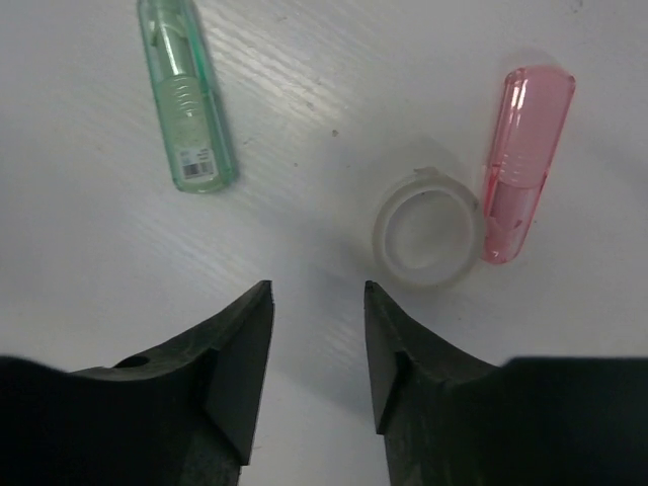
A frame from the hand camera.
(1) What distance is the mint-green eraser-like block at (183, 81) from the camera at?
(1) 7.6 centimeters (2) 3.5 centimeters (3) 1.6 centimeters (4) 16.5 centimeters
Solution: 4
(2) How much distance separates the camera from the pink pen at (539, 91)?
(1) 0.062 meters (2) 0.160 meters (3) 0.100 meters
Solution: 2
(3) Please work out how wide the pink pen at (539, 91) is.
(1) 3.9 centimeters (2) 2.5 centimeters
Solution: 2
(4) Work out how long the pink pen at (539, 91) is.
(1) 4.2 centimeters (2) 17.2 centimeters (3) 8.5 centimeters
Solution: 3
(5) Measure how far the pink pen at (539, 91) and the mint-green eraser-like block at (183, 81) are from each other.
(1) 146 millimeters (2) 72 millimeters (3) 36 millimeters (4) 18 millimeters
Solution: 1
